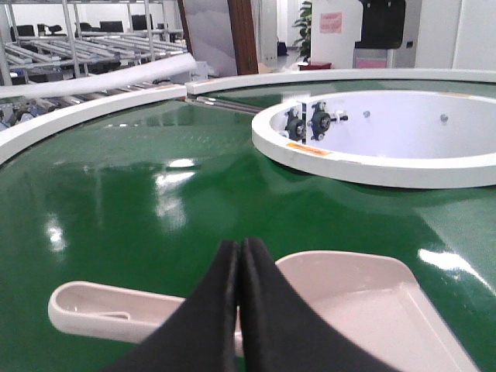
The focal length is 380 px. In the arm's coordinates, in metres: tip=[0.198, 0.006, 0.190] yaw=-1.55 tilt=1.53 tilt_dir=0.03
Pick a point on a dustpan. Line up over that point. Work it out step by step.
Dustpan: at (365, 303)
Where the gripper would land: below the image
Offset right in the image: about 0.108 m
Offset up in the image: about 0.167 m
Image right, in the arm's axes = (cos(yaw), sin(yaw)) = (cos(-1.55), sin(-1.55)) = (0.021, -1.000)
Image up, in the arm's axes = (-sin(yaw), cos(yaw)) = (1.000, 0.021)
Move = offset right * image right + offset up * image up = 0.108 * (0.021, -1.000) + 0.167 * (1.000, 0.021) = (0.169, -0.104) m
Target = tip + move = (0.198, 0.006) + (0.169, -0.104) = (0.367, -0.098) m
Length of the move = sqrt(0.169^2 + (-0.104)^2) = 0.198 m
Lined up already (within 0.02 m)? 0.198 >= 0.02, so no
